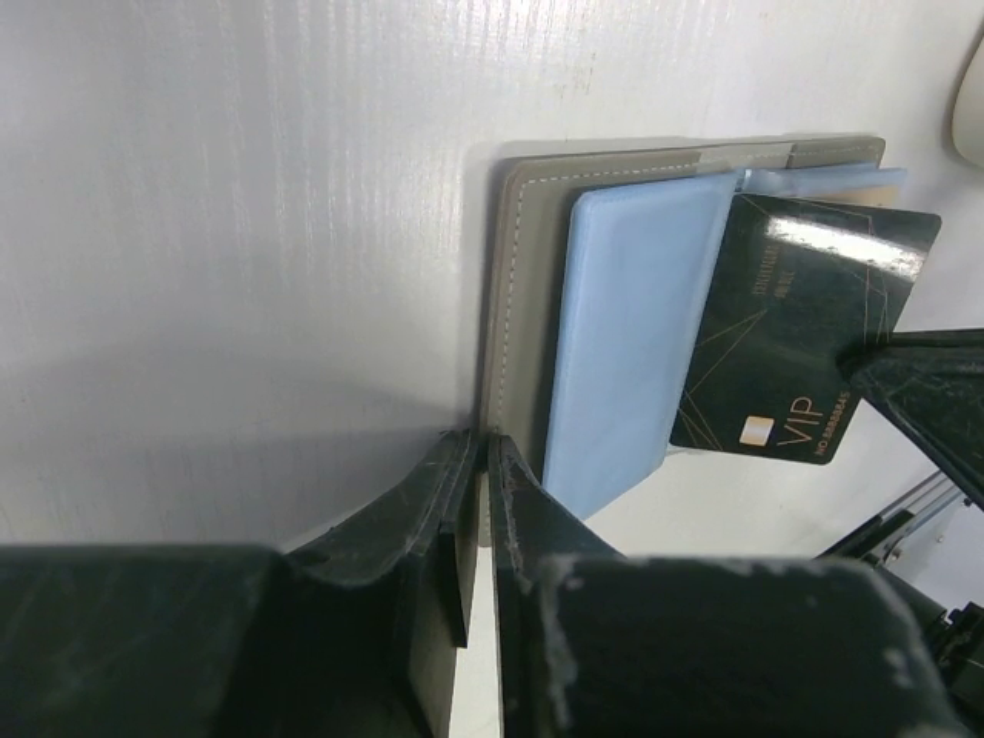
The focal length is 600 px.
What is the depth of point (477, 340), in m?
0.139
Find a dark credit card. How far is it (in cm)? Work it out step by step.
Location: (815, 277)
Opposite edges: (707, 304), (870, 347)
Apparent size = √((870 − 707)² + (347 − 304)²) = 169 px
Physical size ≈ 5.0 cm
Depth = focal length × physical size ÷ apparent size = 600 × 5.0 ÷ 169 = 17.8 cm
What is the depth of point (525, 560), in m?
0.072
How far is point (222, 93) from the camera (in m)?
0.088
